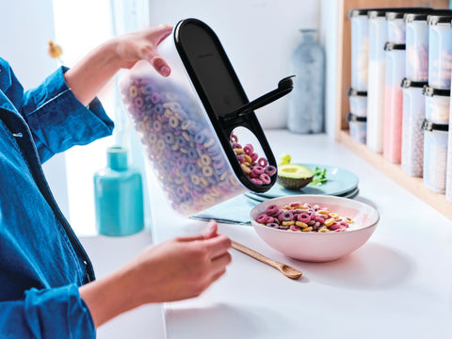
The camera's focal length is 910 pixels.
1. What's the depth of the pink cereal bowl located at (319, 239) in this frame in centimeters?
99 centimeters
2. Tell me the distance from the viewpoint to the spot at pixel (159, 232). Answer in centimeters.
114 centimeters
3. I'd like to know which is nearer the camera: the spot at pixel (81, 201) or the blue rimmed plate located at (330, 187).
the blue rimmed plate located at (330, 187)
